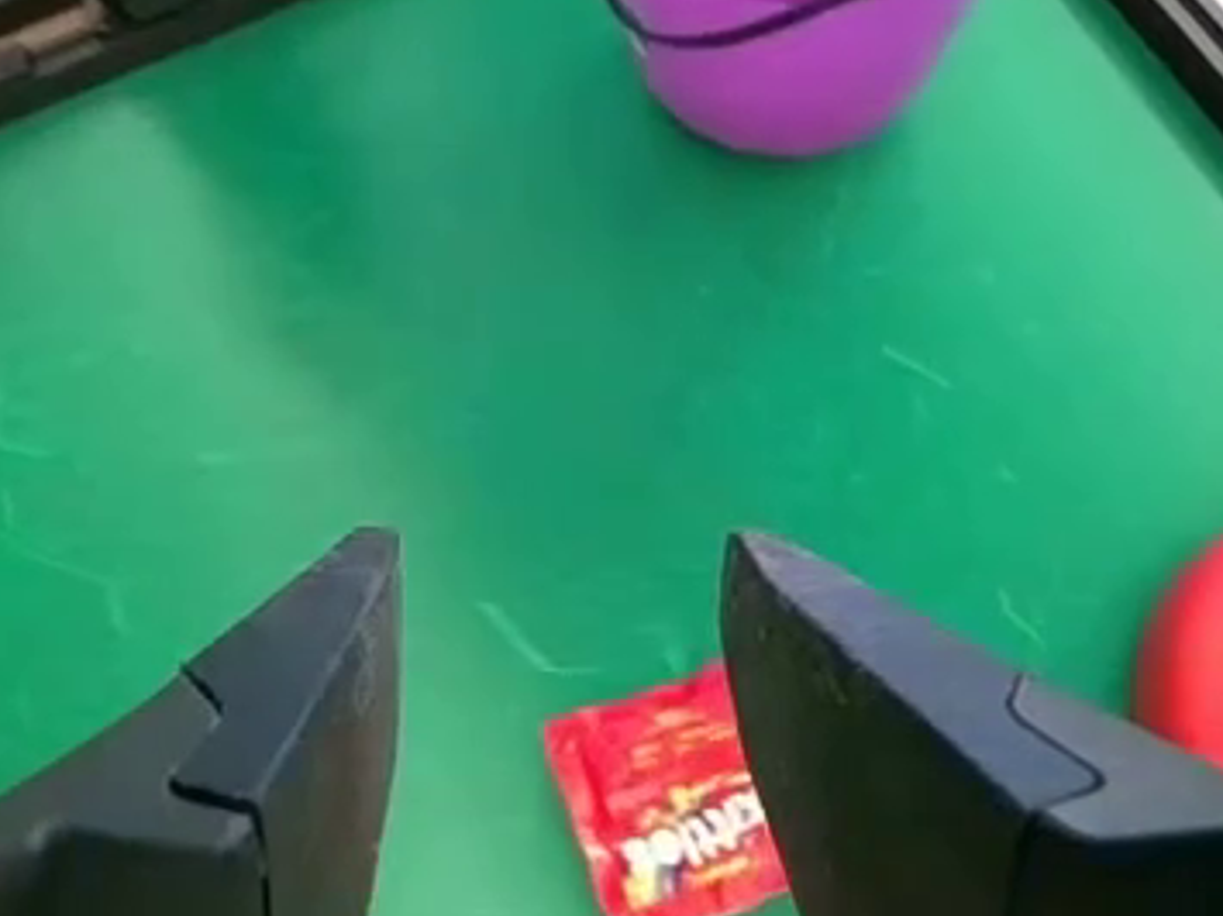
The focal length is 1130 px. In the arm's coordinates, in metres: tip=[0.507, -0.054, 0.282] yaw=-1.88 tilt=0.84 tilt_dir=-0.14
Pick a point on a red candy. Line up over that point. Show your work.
Red candy: pixel (670, 804)
Going straight down, the gripper lands at: (685, 851)
Gap right in the image ≈ -0.003 m
Gap up in the image ≈ 0.014 m
Image right, in the arm's axes = (cos(yaw), sin(yaw)) = (cos(-1.88), sin(-1.88)) = (-0.304, -0.953)
Image up, in the arm's axes = (-sin(yaw), cos(yaw)) = (0.953, -0.304)
Move = gap right * image right + gap up * image up = -0.003 * (-0.304, -0.953) + 0.014 * (0.953, -0.304) = (0.014, -0.001) m
Target = tip + move = (0.507, -0.054) + (0.014, -0.001) = (0.521, -0.055) m
Distance to move = sqrt(0.014^2 + (-0.001)^2) = 0.014 m
Lined up to begin with (within 0.02 m)? 0.014 < 0.02, so yes
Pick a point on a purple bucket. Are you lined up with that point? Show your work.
Purple bucket: pixel (794, 80)
Going straight down, the gripper lands at: (685, 851)
Gap right in the image ≈ 0.057 m
Gap up in the image ≈ 0.233 m
Image right, in the arm's axes = (cos(yaw), sin(yaw)) = (cos(-1.88), sin(-1.88)) = (-0.304, -0.953)
Image up, in the arm's axes = (-sin(yaw), cos(yaw)) = (0.953, -0.304)
Move = gap right * image right + gap up * image up = 0.057 * (-0.304, -0.953) + 0.233 * (0.953, -0.304) = (0.205, -0.125) m
Target = tip + move = (0.507, -0.054) + (0.205, -0.125) = (0.712, -0.179) m
Distance to move = sqrt(0.205^2 + (-0.125)^2) = 0.240 m
Lined up (within 0.02 m)? 0.240 >= 0.02, so no
